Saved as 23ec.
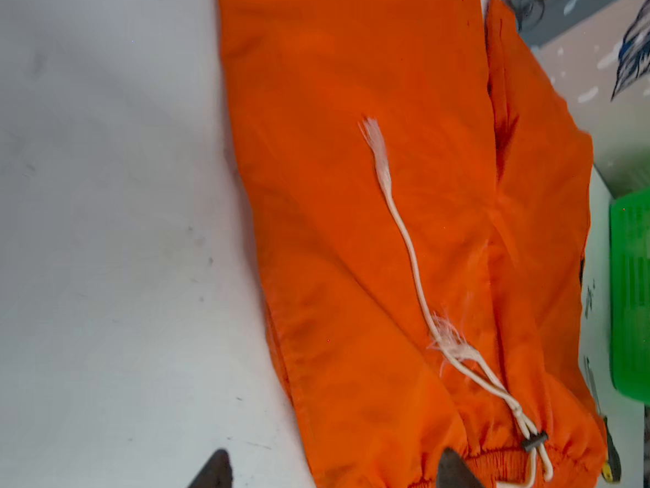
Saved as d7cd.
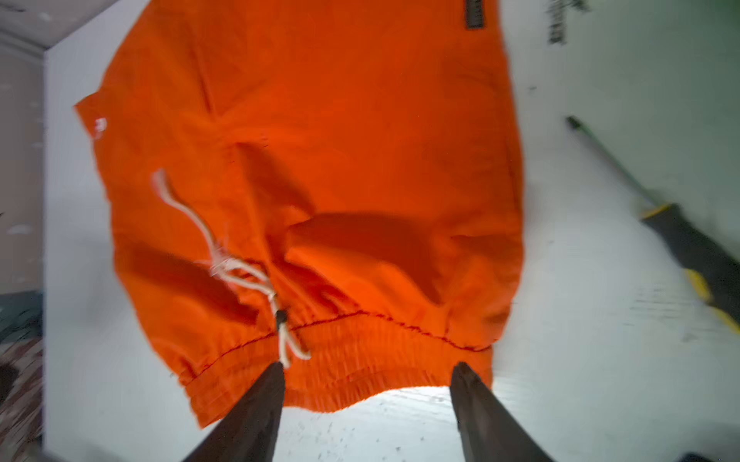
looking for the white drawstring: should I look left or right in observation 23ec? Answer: right
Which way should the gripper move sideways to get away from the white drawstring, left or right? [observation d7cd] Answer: right
